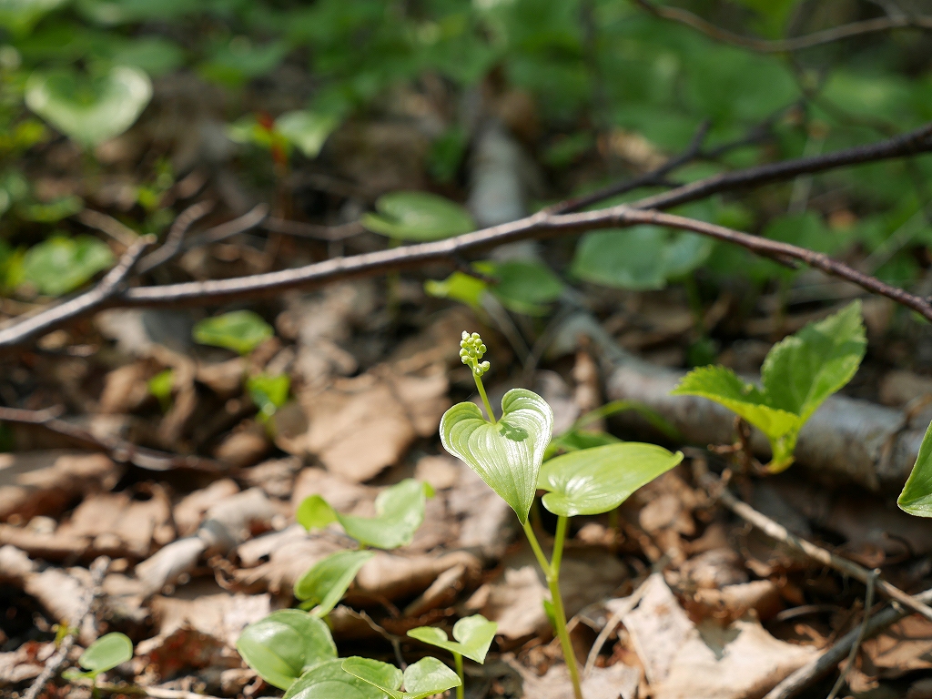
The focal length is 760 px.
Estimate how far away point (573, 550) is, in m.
0.326
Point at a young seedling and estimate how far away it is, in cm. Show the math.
Pixel: (788, 379)
Edges: (734, 411), (863, 335)
Span in pixels = √((863 - 734)² + (411 - 335)²) = 150 px
Physical span ≈ 5.8 cm
Distance from the camera = focal length × physical span / span in pixels = 760 × 5.8 / 150 = 29.4 cm
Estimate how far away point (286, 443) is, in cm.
39.7
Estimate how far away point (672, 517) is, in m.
0.333
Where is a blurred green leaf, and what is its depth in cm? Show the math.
Pixel: (65, 263)
Edges: (22, 274), (111, 251)
Span in pixels = √((111 - 22)² + (274 - 251)²) = 92 px
Physical span ≈ 5.7 cm
Distance from the camera = focal length × physical span / span in pixels = 760 × 5.7 / 92 = 47.1 cm
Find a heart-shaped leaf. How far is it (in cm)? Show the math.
Pixel: (601, 477)
Edges: (543, 496), (682, 453)
Span in pixels = √((682 - 543)² + (496 - 453)²) = 145 px
Physical span ≈ 4.9 cm
Distance from the camera = focal length × physical span / span in pixels = 760 × 4.9 / 145 = 25.7 cm
